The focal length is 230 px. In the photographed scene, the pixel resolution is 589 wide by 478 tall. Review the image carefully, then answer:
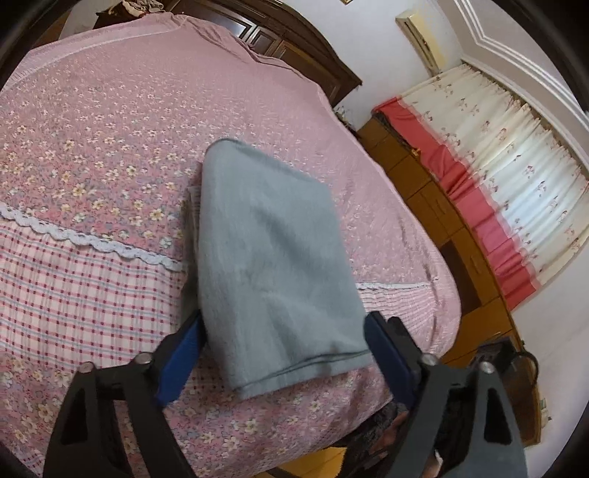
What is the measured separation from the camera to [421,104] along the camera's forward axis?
2.098 metres

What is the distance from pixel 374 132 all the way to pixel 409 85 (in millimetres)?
985

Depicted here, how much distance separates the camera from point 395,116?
2.299 m

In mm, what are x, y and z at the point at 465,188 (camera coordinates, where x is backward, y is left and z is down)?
(-1693, -1820, -613)

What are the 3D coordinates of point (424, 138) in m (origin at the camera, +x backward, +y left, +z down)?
(-2.065, -1.632, -1.301)

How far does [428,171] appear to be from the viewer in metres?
1.921

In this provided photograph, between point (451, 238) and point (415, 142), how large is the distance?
1.270 metres

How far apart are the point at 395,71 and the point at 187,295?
3.245 metres

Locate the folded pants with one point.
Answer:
(272, 257)

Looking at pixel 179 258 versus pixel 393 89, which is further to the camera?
pixel 393 89

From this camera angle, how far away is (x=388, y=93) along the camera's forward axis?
2259mm

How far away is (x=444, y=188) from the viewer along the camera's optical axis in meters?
1.853

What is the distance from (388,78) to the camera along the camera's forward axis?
2.050 metres

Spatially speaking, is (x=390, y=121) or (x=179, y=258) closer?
(x=179, y=258)

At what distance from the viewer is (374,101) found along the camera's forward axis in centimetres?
235.7

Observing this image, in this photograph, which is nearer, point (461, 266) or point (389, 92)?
point (461, 266)

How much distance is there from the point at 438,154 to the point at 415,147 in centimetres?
29.6

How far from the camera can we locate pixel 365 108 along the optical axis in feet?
8.008
